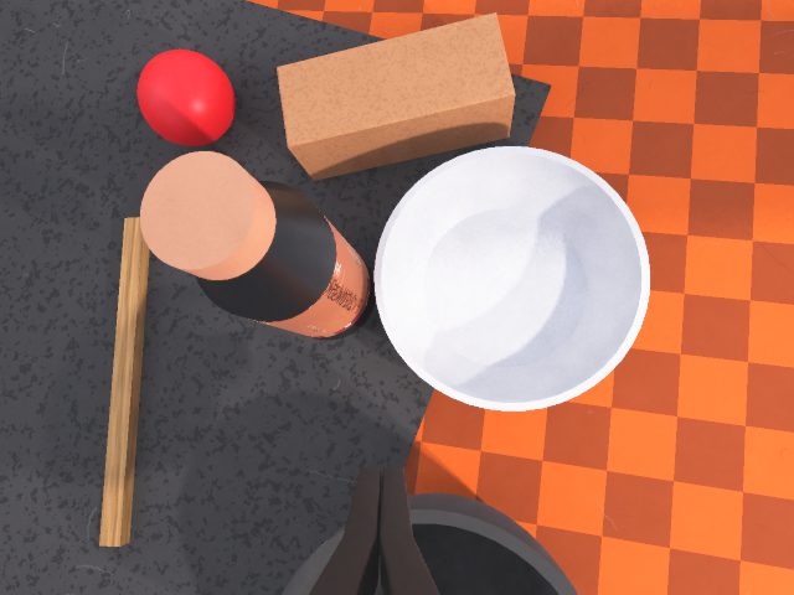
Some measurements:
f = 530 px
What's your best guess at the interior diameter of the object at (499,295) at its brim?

approx. 9.8 cm

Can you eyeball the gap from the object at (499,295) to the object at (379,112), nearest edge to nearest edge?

approx. 1.8 cm

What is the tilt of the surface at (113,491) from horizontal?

approx. 0°

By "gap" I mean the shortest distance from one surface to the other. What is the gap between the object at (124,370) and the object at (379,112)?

approx. 8.6 cm

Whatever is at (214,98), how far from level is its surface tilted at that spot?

approx. 66°

